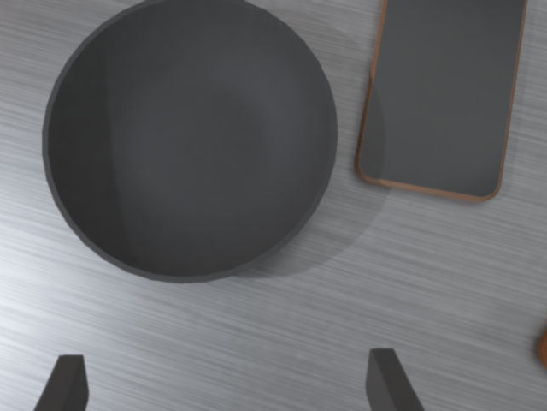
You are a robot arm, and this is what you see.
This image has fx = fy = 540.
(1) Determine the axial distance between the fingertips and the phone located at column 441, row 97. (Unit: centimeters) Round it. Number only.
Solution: 16
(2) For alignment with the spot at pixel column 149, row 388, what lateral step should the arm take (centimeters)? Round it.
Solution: left by 4
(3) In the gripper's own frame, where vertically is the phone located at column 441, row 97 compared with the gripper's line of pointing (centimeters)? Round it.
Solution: up by 3
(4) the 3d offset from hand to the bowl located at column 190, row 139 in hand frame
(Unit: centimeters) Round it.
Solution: left by 2, up by 1 and forward by 16
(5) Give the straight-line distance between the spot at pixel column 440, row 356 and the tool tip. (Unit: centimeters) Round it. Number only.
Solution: 16
